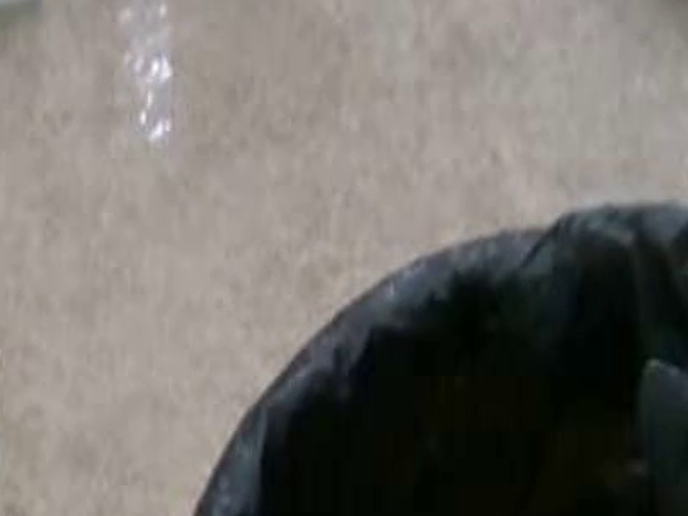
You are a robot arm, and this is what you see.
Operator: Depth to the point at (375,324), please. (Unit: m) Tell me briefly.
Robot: Around 0.244 metres.
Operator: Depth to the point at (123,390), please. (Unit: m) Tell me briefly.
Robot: Around 0.553 metres.
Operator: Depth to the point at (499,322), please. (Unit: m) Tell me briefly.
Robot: Around 0.255 metres.
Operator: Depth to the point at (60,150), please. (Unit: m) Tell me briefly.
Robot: Around 0.665 metres.
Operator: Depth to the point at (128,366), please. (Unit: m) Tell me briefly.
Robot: Around 0.563 metres.
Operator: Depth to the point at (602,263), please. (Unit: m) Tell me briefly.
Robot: Around 0.252 metres.
